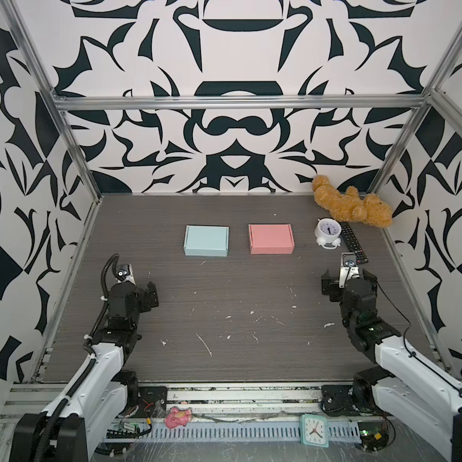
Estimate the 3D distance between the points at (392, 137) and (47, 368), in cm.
136.2
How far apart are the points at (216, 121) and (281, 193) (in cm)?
44.6
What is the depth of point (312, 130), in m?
1.067
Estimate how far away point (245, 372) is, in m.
0.806
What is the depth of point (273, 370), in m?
0.808
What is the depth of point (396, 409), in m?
0.588
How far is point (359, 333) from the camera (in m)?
0.649
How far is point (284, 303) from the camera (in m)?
0.927
